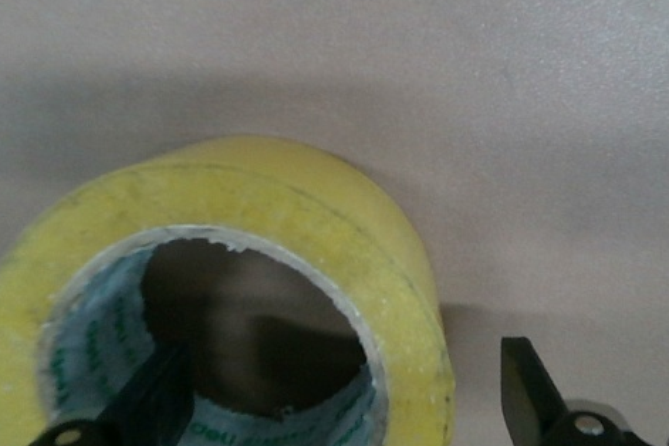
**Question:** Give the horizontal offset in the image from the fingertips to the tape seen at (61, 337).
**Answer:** For the tape seen at (61, 337): 6.5 cm to the left.

